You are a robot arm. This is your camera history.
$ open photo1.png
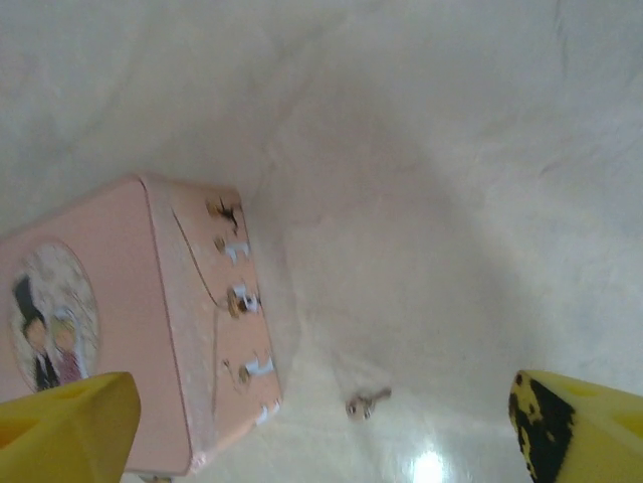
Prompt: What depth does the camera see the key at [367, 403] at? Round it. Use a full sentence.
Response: From the viewpoint of this photo, the key at [367, 403] is 26 centimeters away.

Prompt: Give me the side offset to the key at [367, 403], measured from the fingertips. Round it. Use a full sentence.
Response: The side offset from the fingertips to the key at [367, 403] works out to 3 centimeters right.

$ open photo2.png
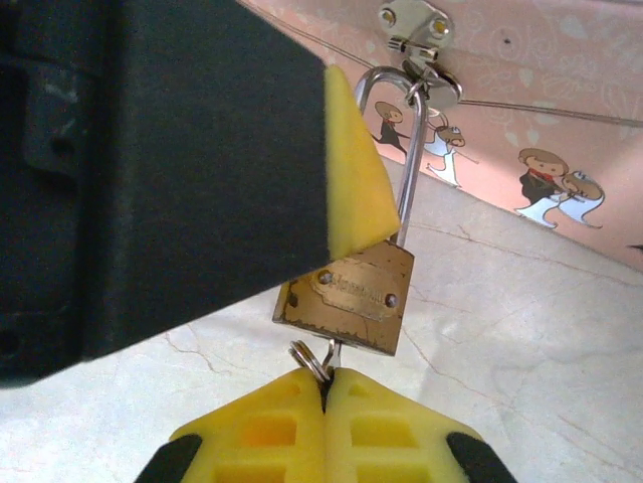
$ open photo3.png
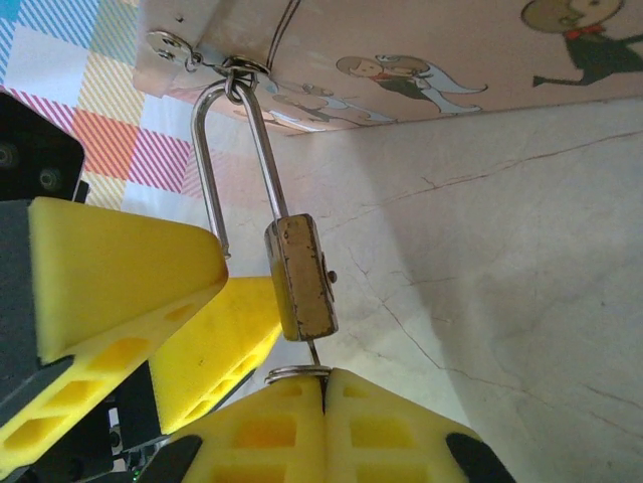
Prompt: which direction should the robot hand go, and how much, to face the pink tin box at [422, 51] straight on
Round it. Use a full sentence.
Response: The gripper is lined up with the pink tin box at [422, 51] once it moves 2 centimeters right and 7 centimeters up.

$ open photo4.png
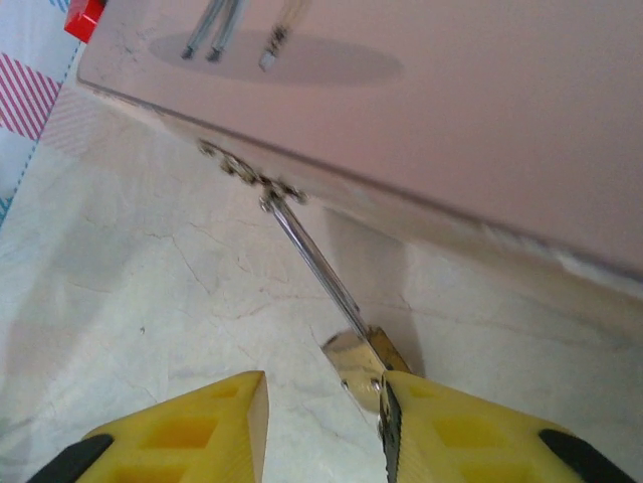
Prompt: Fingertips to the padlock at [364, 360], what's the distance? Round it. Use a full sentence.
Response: The padlock at [364, 360] is located 4 centimeters from the end effector's fingertips.

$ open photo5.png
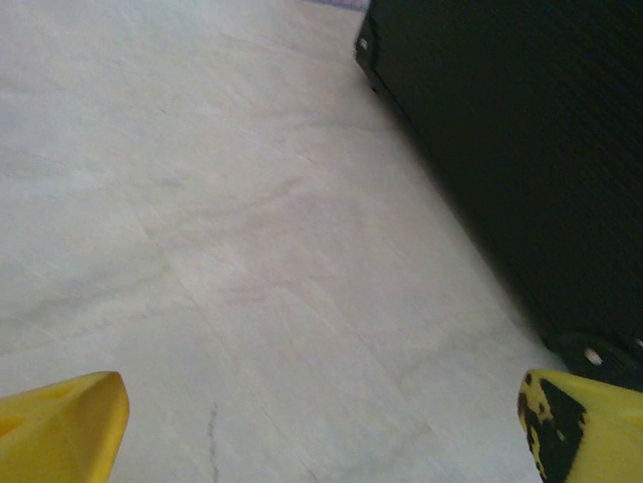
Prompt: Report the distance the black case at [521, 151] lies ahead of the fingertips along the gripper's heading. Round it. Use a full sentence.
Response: To be level with the black case at [521, 151], the gripper must still advance 13 centimeters.

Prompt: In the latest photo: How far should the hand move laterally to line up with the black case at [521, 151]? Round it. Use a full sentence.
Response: The sideways correction needed to align the end effector with the black case at [521, 151] is 10 centimeters right.

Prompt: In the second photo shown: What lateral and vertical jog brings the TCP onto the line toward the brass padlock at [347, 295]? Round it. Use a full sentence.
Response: Aligning the claw with the brass padlock at [347, 295] in the end effector's frame takes 1 centimeter right and 2 centimeters up.

